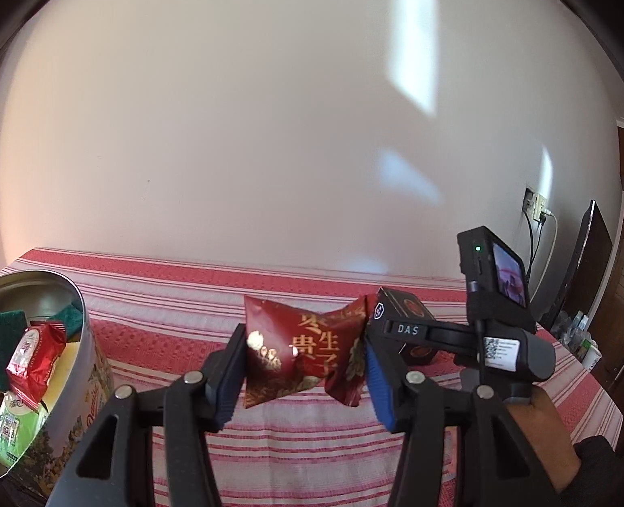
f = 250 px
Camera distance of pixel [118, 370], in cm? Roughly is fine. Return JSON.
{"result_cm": 15}
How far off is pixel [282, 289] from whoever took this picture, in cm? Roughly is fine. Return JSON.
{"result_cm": 36}
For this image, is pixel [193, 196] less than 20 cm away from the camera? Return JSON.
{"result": false}
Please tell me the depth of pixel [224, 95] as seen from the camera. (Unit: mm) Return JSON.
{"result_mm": 314}
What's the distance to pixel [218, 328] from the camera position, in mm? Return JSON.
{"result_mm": 252}
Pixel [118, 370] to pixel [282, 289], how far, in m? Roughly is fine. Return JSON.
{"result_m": 0.25}
